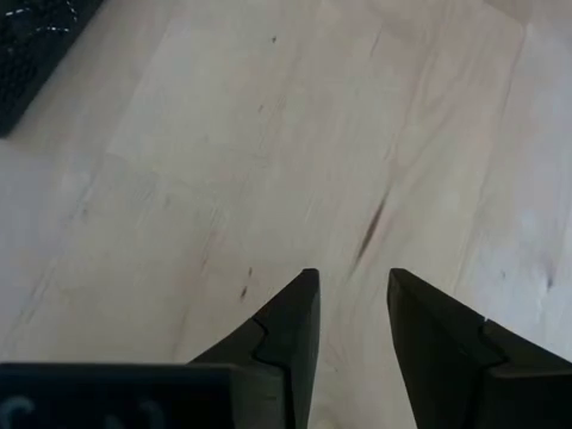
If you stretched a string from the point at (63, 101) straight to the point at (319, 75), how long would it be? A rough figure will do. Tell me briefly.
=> About 9 centimeters apart.
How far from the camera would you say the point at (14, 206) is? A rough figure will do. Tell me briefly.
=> Depth: 12 centimeters.
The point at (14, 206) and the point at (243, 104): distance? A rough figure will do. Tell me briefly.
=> Somewhere around 8 centimeters.
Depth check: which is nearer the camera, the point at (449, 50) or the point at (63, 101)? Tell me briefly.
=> The point at (63, 101), it seems.
